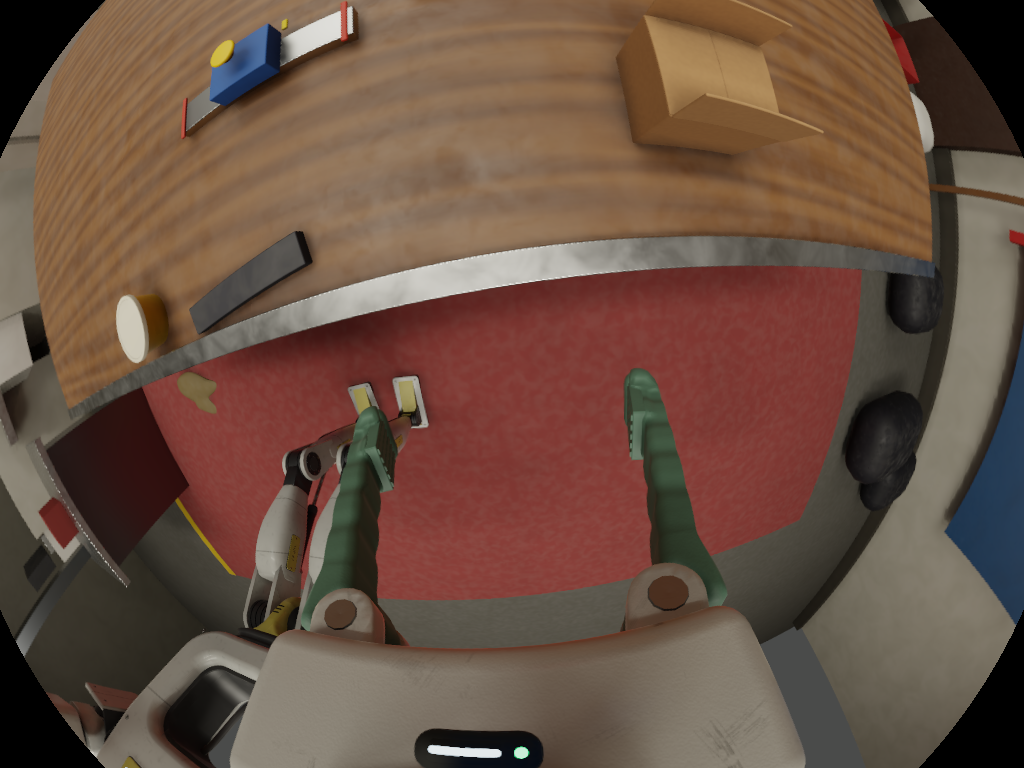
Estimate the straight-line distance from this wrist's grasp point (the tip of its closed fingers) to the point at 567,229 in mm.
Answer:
220

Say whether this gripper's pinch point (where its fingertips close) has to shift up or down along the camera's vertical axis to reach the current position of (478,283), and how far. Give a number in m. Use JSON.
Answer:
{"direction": "up", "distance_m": 0.113}

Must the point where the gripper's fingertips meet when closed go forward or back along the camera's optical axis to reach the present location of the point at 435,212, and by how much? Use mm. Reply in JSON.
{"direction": "forward", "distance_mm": 120}

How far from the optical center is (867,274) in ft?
3.492

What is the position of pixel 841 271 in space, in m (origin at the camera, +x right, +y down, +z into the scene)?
(1.689, -0.577, 1.066)

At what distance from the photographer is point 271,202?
276mm

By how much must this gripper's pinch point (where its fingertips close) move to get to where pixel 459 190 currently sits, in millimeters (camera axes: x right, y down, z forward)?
(-47, -204, 112)

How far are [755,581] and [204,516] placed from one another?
15.062 feet

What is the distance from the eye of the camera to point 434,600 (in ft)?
6.240

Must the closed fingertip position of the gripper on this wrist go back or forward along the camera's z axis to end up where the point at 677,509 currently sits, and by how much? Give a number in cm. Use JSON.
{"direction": "back", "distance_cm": 9.4}

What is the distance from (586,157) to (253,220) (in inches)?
14.92

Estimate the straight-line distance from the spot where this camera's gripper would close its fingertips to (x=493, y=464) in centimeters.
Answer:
129.8

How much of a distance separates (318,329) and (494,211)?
3.796 feet

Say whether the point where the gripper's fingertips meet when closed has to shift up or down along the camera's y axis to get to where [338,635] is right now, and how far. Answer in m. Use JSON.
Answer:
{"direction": "down", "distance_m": 0.042}

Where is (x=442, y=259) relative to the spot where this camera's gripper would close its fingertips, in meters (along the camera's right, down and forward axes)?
(-0.066, -0.140, 0.139)

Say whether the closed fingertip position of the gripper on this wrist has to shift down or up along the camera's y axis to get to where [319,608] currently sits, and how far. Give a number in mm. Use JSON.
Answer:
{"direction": "down", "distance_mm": 40}

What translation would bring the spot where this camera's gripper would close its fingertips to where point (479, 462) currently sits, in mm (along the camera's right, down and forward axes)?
(-137, 322, 1247)

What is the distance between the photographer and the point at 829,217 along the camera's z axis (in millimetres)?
278

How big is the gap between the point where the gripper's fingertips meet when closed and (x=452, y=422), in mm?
1200

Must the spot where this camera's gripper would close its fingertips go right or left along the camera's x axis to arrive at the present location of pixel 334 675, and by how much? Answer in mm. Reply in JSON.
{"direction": "left", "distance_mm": 29}
